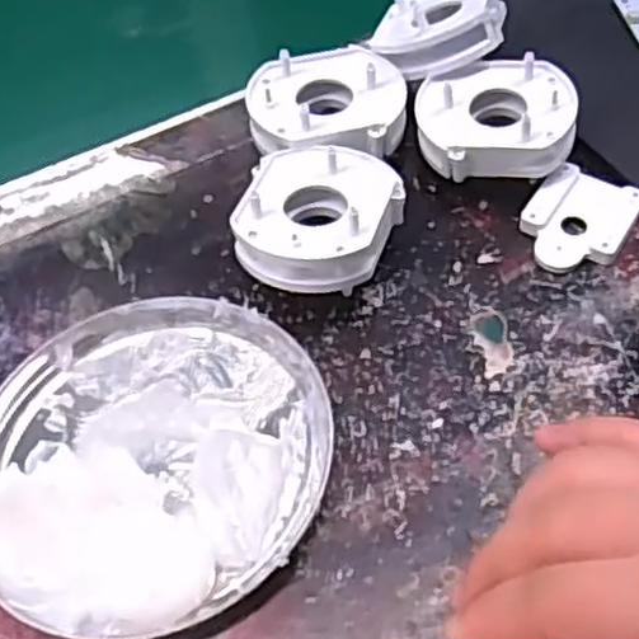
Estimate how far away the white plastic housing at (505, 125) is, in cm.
39.4
